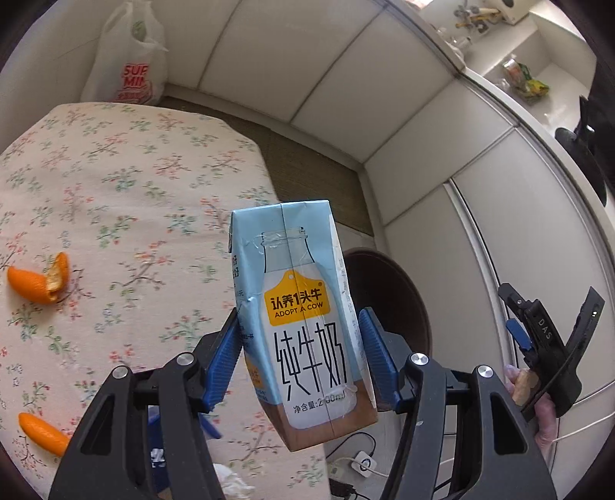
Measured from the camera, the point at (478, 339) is 44.2 cm away.
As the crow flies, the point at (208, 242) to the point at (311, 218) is 19.6 cm.
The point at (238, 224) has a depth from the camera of 10.0 cm.
